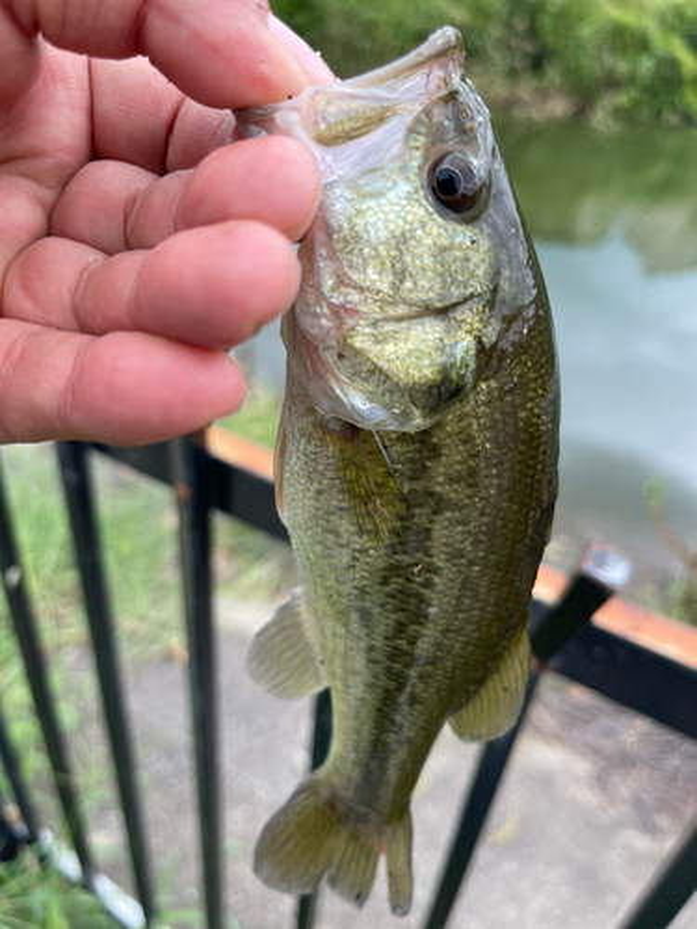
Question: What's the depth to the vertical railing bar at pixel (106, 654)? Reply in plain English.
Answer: The camera is 63.7 cm from the vertical railing bar at pixel (106, 654).

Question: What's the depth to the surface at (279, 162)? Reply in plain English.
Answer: The camera is 31.1 cm from the surface at (279, 162).

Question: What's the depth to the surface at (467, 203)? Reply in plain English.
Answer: The camera is 39.2 cm from the surface at (467, 203).

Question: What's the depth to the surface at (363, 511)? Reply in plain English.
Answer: The camera is 41.6 cm from the surface at (363, 511).

